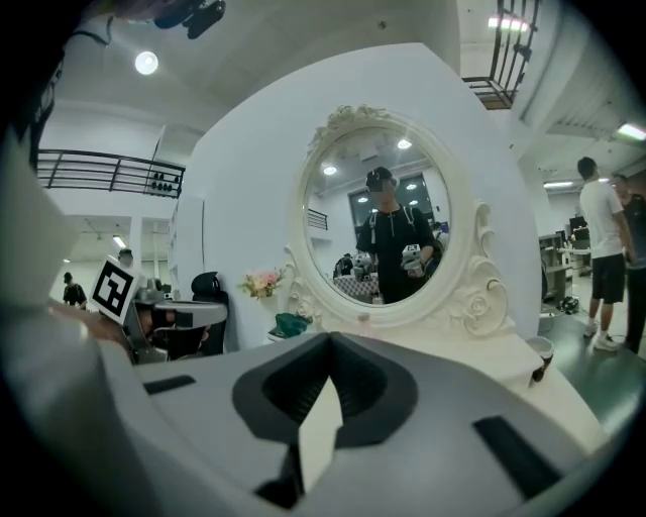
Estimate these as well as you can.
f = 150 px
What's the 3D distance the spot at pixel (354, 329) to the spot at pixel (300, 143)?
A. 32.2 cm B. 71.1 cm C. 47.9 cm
B.
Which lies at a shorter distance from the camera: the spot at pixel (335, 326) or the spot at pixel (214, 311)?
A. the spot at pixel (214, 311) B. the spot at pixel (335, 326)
A.
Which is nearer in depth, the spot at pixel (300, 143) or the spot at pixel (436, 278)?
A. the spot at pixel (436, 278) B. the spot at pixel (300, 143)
A.
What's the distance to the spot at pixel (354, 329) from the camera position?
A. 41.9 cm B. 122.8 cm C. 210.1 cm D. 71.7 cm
A.
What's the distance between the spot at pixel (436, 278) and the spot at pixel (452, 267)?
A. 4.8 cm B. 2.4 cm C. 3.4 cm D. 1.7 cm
A.
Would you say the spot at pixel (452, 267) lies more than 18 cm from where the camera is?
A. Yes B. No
A.
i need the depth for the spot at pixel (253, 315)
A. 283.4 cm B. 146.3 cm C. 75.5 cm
C.
